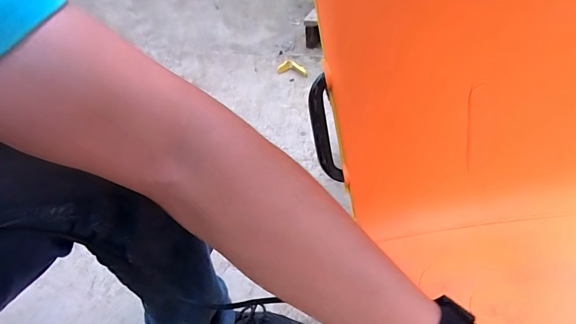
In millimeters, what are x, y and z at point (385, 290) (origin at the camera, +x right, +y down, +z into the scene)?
(54, 72, 198)

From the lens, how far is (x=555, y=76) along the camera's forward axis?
362 millimetres

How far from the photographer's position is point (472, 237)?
40.8 centimetres

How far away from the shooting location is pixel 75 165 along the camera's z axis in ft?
0.672

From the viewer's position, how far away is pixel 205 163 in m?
0.206

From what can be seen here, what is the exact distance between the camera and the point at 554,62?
350 mm

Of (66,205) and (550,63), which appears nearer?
(66,205)

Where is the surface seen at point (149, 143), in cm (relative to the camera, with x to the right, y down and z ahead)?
(-7.9, -1.1, 20.1)

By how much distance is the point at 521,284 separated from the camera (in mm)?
359

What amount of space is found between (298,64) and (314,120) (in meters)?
0.936

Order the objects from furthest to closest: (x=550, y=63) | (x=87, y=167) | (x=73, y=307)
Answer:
(x=73, y=307)
(x=550, y=63)
(x=87, y=167)

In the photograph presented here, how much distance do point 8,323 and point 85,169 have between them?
24.79 inches

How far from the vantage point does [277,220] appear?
0.204 m

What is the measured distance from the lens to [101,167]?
0.207 metres

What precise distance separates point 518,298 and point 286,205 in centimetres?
29.3

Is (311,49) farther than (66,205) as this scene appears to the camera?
Yes

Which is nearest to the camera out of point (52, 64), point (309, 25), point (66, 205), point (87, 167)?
point (52, 64)

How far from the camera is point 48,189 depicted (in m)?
0.249

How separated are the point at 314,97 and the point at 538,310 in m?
0.310

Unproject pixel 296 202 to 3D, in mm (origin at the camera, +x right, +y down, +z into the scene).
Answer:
(5, 23, 205)

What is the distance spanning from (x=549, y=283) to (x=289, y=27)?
153.8 cm

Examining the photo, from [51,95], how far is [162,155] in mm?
64

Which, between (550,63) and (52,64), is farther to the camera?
(550,63)
